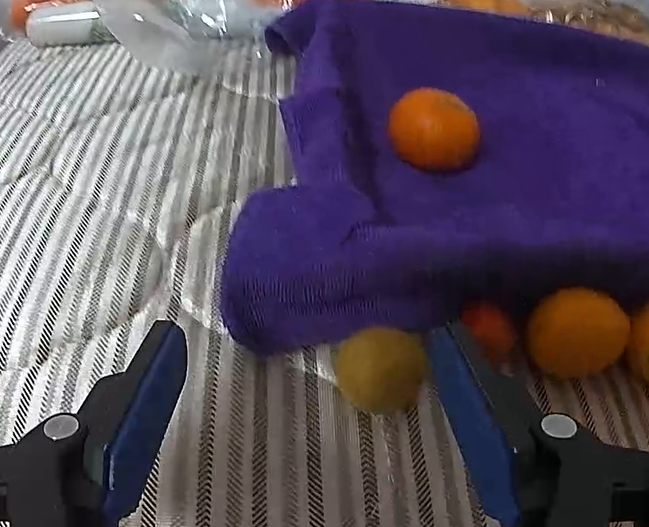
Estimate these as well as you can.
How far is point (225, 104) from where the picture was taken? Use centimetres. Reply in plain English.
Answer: The z-distance from the camera to point (225, 104) is 25.0cm.
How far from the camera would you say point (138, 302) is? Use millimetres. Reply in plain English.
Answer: Seen from the camera, point (138, 302) lies at a depth of 169mm.
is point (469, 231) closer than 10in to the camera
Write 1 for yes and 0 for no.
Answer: 1
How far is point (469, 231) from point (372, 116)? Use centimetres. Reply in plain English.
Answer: Between point (469, 231) and point (372, 116), the distance is 11.4cm.
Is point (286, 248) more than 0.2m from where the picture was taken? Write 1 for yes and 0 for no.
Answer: 0
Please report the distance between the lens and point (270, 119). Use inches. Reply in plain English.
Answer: Measured from the camera, point (270, 119) is 9.6in away.
